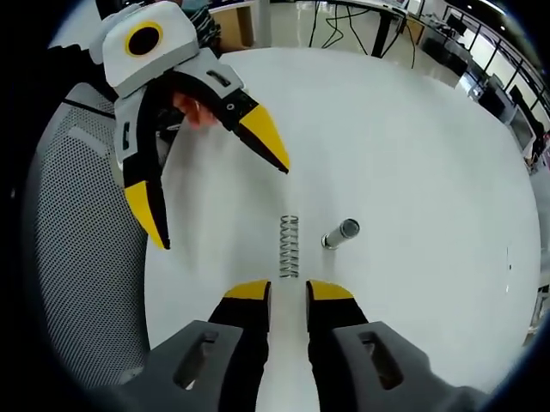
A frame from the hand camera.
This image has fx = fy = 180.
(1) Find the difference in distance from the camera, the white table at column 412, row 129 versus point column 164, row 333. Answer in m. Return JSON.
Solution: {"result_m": 0.077}
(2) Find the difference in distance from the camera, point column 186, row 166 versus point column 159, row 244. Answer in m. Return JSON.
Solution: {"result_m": 0.094}
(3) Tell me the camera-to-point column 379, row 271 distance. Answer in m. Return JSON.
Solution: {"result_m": 0.141}
